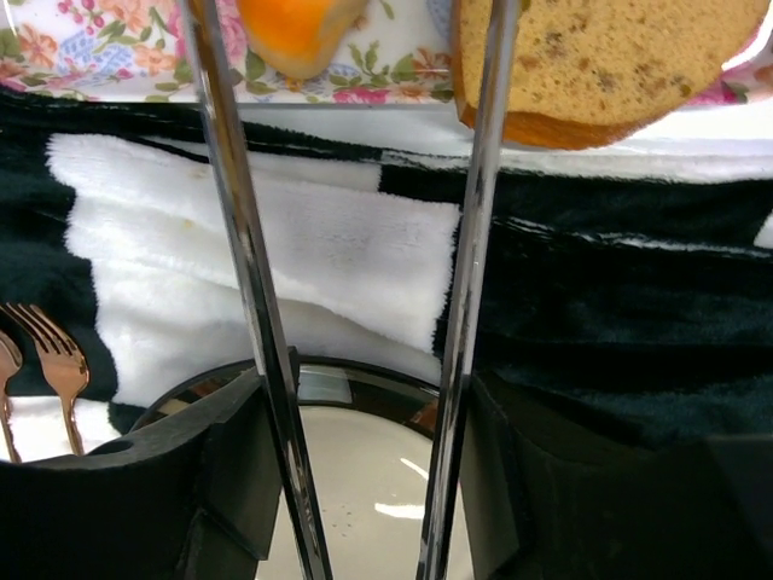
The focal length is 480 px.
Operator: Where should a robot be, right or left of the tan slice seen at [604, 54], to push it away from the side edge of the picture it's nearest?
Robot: Right.
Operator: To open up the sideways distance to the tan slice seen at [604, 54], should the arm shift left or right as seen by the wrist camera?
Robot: Left.
